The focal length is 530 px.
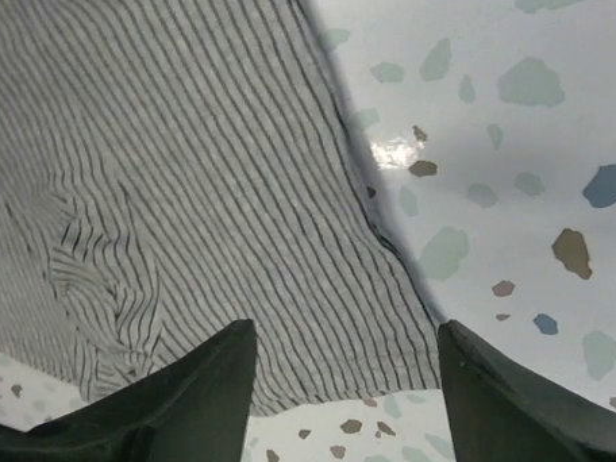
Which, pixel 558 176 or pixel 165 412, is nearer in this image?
pixel 165 412

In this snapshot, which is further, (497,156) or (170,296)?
(170,296)

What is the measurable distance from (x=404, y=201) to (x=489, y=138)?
1.54 inches

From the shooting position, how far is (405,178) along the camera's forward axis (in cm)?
19.4

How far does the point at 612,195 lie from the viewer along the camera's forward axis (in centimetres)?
16.1

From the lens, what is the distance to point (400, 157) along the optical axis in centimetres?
19.1

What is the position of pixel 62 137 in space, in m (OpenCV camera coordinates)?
(-0.120, -0.046, 0.273)

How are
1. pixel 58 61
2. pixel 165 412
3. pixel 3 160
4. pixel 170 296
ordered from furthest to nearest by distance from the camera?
pixel 3 160
pixel 170 296
pixel 58 61
pixel 165 412

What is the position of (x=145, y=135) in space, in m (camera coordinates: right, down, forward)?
(-0.072, -0.042, 0.246)

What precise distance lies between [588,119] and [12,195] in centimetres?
29.5

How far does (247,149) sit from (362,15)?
0.072m

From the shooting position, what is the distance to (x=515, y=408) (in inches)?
3.10

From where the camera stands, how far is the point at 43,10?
0.242 metres

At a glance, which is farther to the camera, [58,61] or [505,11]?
[58,61]

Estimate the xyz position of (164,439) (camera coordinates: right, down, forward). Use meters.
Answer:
(-0.021, 0.031, 0.078)

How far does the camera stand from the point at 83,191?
0.278 meters

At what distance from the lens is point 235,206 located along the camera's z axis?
23.7cm

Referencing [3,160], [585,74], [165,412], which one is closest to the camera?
[165,412]

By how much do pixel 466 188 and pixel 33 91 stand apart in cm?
21.2

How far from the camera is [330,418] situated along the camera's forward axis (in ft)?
0.872

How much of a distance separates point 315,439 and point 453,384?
17.6 cm

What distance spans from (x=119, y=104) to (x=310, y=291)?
118mm

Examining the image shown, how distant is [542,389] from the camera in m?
0.088
